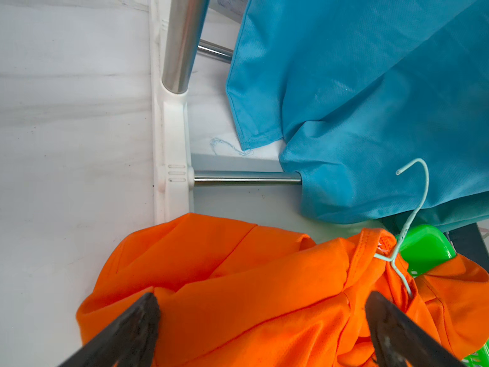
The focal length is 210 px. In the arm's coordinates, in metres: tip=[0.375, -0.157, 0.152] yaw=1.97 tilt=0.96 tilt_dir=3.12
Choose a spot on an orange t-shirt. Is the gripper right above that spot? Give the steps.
Orange t-shirt: at (242, 262)
Where the gripper would land: (243, 300)
Offset right in the picture ≈ 0.008 m
Offset up in the picture ≈ 0.018 m
Picture right, in the arm's axes = (cos(yaw), sin(yaw)) = (cos(1.97), sin(1.97)) = (-0.389, 0.921)
Picture up, in the arm's axes = (-sin(yaw), cos(yaw)) = (-0.921, -0.389)
Move = offset right × picture right + offset up × picture up = 0.008 × (-0.389, 0.921) + 0.018 × (-0.921, -0.389) = (-0.020, 0.000) m
Goal = tip + move = (0.375, -0.157) + (-0.020, 0.000) = (0.355, -0.157) m
Distance to move = √((-0.020)² + 0.000²) = 0.02000 m
Lined up (within 0.02 m)? 0.02000 ≥ 0.02, so no
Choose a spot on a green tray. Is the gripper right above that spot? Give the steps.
Green tray: at (422, 248)
Where the gripper would land: (243, 300)
Offset right in the picture ≈ 0.305 m
Offset up in the picture ≈ 0.044 m
Picture right, in the arm's axes = (cos(yaw), sin(yaw)) = (cos(1.97), sin(1.97)) = (-0.389, 0.921)
Picture up, in the arm's axes = (-sin(yaw), cos(yaw)) = (-0.921, -0.389)
Move = offset right × picture right + offset up × picture up = 0.305 × (-0.389, 0.921) + 0.044 × (-0.921, -0.389) = (-0.159, 0.264) m
Goal = tip + move = (0.375, -0.157) + (-0.159, 0.264) = (0.216, 0.107) m
Distance to move = √((-0.159)² + 0.264²) = 0.308 m
Lined up (within 0.02 m)? 0.308 ≥ 0.02, so no
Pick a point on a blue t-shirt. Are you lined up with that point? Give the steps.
Blue t-shirt: at (388, 98)
Where the gripper would land: (243, 300)
Offset right in the picture ≈ 0.181 m
Offset up in the picture ≈ 0.197 m
Picture right, in the arm's axes = (cos(yaw), sin(yaw)) = (cos(1.97), sin(1.97)) = (-0.389, 0.921)
Picture up, in the arm's axes = (-sin(yaw), cos(yaw)) = (-0.921, -0.389)
Move = offset right × picture right + offset up × picture up = 0.181 × (-0.389, 0.921) + 0.197 × (-0.921, -0.389) = (-0.252, 0.090) m
Goal = tip + move = (0.375, -0.157) + (-0.252, 0.090) = (0.123, -0.067) m
Distance to move = √((-0.252)² + 0.090²) = 0.268 m
Lined up (within 0.02 m)? 0.268 ≥ 0.02, so no
